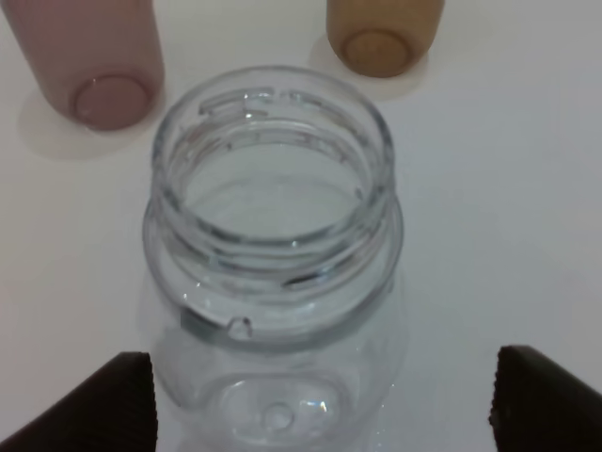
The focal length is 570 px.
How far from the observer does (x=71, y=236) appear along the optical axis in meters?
0.267

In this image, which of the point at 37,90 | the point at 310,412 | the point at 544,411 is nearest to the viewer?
the point at 544,411

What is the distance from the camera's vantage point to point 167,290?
24.9 centimetres

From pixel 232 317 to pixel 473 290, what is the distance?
0.109m

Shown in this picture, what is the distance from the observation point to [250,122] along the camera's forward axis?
1.002ft

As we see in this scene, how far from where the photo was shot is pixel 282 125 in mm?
306

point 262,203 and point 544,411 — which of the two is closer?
point 544,411

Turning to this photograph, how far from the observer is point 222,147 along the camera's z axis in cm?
29.8

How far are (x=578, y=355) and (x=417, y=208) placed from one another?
9.7 centimetres

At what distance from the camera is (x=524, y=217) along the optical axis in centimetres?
28.6

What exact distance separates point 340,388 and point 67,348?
11.2 centimetres

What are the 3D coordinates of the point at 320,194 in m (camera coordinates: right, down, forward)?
(0.007, -0.017, 0.284)

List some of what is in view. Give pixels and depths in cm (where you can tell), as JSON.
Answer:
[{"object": "pinkish-mauve cup", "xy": [95, 56]}, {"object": "amber cup", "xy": [381, 33], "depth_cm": 31.4}]

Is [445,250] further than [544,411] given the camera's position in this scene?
Yes

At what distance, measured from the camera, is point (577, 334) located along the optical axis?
24.9 cm

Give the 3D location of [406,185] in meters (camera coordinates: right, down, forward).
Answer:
(0.052, -0.023, 0.296)

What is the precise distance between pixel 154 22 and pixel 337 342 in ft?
0.616

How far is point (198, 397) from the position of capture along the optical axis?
0.223 metres
